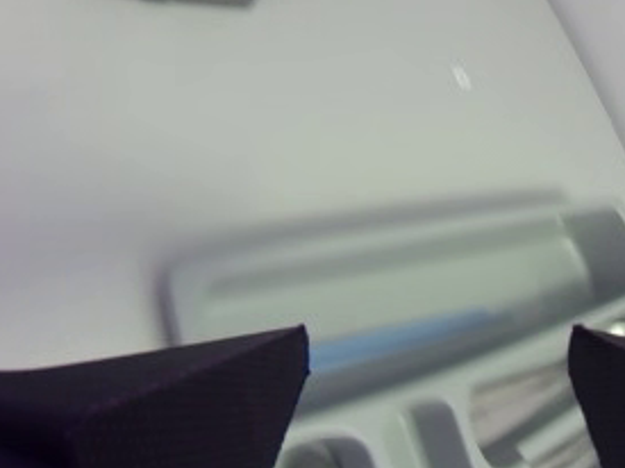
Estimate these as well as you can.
Please estimate how far point (367, 339) lies from point (185, 419). Report lengths in m. Just the number.
=> 0.222
how far away is point (185, 419) from the camera in this shot
Report lengths in m. Just the number.
=> 0.069
Of point (489, 146) and point (39, 360), which has the smaller depth?
=> point (39, 360)
Determine the distance from point (489, 146) to point (39, 360). Report lengths in m. Just the number.
=> 0.362
